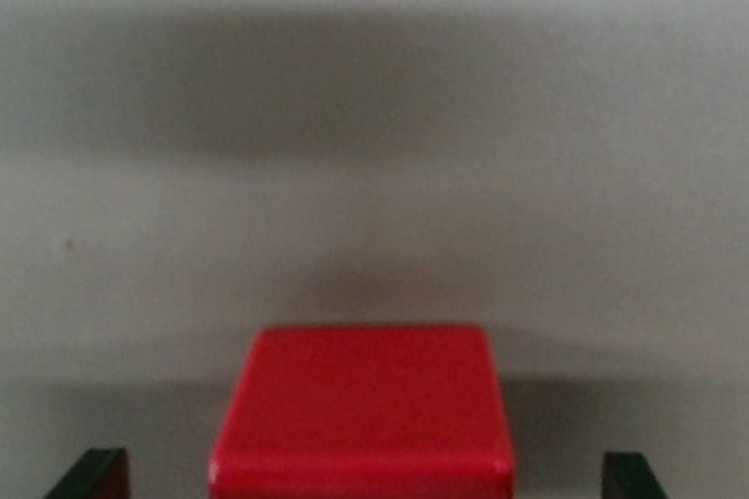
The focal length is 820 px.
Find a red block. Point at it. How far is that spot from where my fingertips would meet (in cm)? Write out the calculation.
Where the fingertips would meet: pixel (367, 471), depth: about 16.4 cm
Red block: pixel (362, 464), depth: about 12.9 cm
Forward = object depth - fingertip depth = 12.9 - 16.4 = -3.5 cm
Right of the fingertips: about 0.1 cm
Down from the fingertips: about -1.4 cm
Total distance = sqrt(forward^2 + right^2 + down^2) = sqrt((-3.5)^2 + 0.1^2 + (-1.4)^2) = 3.8 cm
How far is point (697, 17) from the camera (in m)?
0.166
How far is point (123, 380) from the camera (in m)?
0.182
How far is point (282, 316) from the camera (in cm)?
17.9
